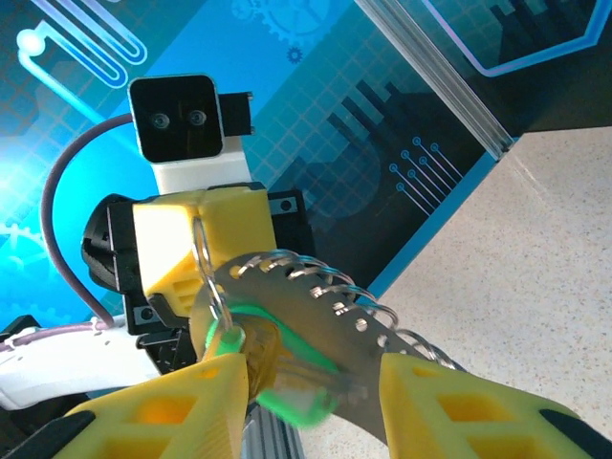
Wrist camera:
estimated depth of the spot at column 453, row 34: 0.66 m.
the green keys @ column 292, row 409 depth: 0.11 m.
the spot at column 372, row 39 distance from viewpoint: 0.72 m.
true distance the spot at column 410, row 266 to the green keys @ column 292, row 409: 0.65 m.
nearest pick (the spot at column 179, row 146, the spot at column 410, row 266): The spot at column 179, row 146.
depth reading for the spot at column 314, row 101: 0.73 m.
